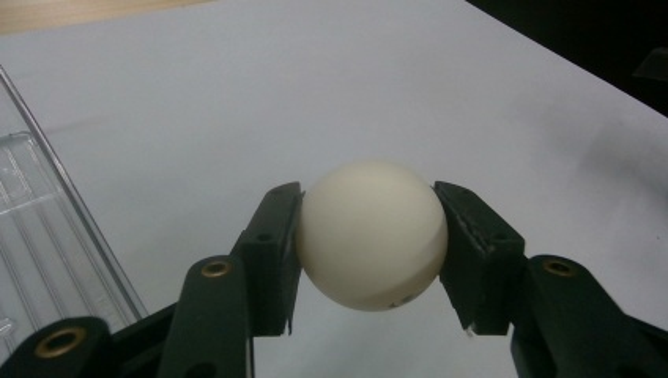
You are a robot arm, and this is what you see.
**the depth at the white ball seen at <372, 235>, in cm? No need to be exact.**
7 centimetres

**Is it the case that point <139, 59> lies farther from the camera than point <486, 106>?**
no

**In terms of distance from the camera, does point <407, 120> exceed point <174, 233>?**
yes

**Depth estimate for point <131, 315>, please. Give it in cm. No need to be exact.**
17 centimetres

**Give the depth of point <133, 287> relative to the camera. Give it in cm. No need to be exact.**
18 centimetres

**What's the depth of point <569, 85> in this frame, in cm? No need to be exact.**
42 centimetres

